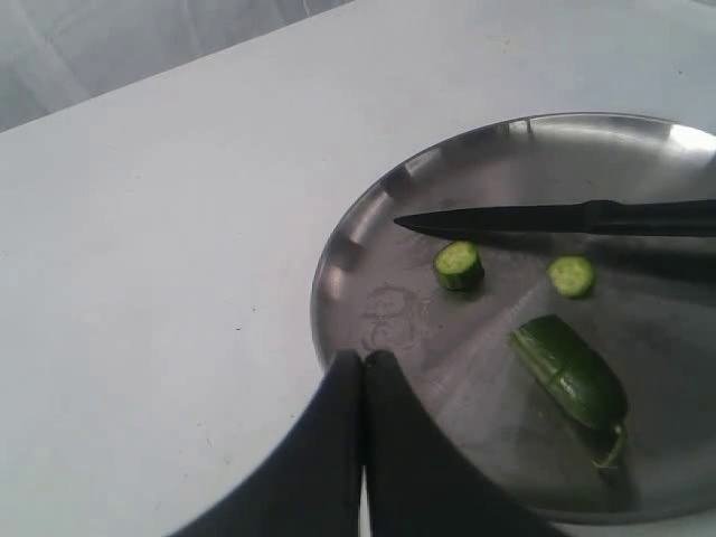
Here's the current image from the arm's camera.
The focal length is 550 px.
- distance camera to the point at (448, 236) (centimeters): 32.2
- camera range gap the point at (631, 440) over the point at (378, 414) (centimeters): 12.5
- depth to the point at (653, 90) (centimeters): 37.6
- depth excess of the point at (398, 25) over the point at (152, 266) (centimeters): 22.8
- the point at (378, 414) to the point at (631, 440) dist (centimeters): 16.8
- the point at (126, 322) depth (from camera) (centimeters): 34.5
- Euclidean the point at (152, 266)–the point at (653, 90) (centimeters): 36.2
